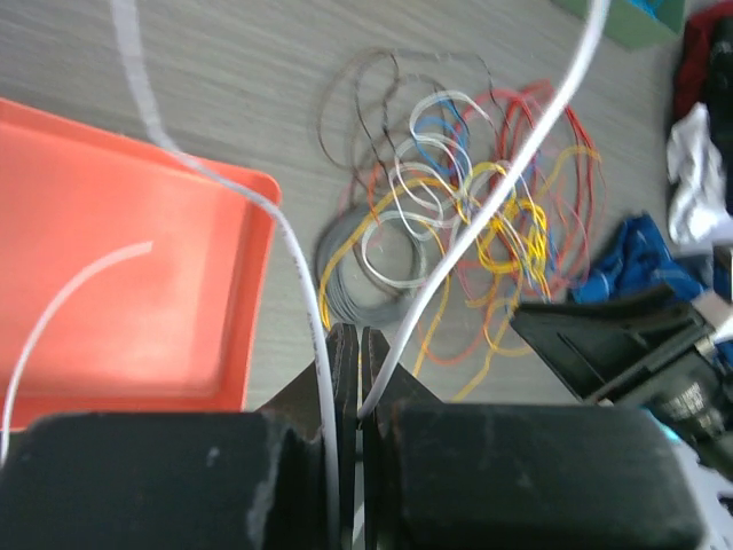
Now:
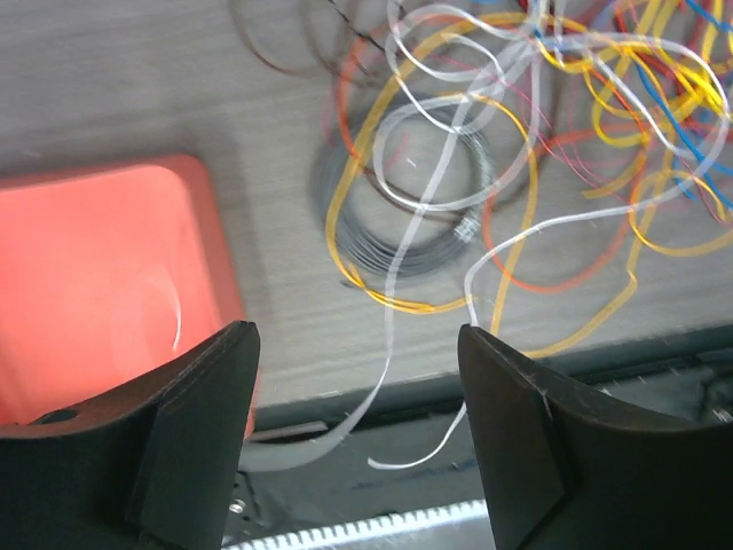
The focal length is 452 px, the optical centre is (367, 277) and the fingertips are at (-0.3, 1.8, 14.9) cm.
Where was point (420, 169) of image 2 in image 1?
[384, 254]
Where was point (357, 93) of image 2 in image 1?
[364, 193]
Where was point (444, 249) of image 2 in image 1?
[386, 314]
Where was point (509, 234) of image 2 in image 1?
[425, 315]
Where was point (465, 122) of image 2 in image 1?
[419, 233]
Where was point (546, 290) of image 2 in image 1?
[439, 362]
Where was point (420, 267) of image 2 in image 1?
[368, 322]
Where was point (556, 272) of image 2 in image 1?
[443, 351]
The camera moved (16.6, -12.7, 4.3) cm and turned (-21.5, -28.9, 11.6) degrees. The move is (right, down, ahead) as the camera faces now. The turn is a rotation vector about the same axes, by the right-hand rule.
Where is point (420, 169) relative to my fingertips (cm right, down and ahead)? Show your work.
Same point in image 1: (384, 254)
Lens distortion: small
Corrected for the turn = (384, 254) rotated by (21.5, 28.9, -11.6) degrees = (629, 16)
Parallax in x = 629 − 420 = 209 px
Pixels from centre = 629 − 367 = 262 px
Depth = (focal length × move right − pixels from centre × move ahead) ÷ parallax = (452 × 16.6 − 262 × 4.3) ÷ 209 = (7503.2 − 1126.6) ÷ 209 = 6376.6 ÷ 209 = 30.5 cm
Right of the camera = (x − centre x) × depth ÷ focal length = (420 − 367) × 30.5 ÷ 452 = 3.6 cm
Down from the camera = (y − centre y) × depth ÷ focal length = (169 − 277) × 30.5 ÷ 452 = -7.3 cm
Offset = (right, down, depth) − fingertips = (3.6, -7.3, 30.5) − (-0.3, 1.8, 14.9) = (3.9, -9.1, 15.6) cm
Between the fingers? no
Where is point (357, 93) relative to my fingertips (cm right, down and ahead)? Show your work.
Same point in image 1: (364, 193)
Lens distortion: small
Corrected for the turn = (364, 193) rotated by (21.5, 28.9, -11.6) degrees = (590, -61)
Parallax in x = 590 − 357 = 233 px
Pixels from centre = 590 − 367 = 223 px
Depth = (focal length × move right − pixels from centre × move ahead) ÷ parallax = (452 × 16.6 − 223 × 4.3) ÷ 233 = (7503.2 − 958.9) ÷ 233 = 6544.3 ÷ 233 = 28.1 cm
Right of the camera = (x − centre x) × depth ÷ focal length = (357 − 367) × 28.1 ÷ 452 = -0.6 cm
Down from the camera = (y − centre y) × depth ÷ focal length = (93 − 277) × 28.1 ÷ 452 = -11.4 cm
Offset = (right, down, depth) − fingertips = (-0.6, -11.4, 28.1) − (-0.3, 1.8, 14.9) = (-0.3, -13.2, 13.2) cm
Between the fingers? no
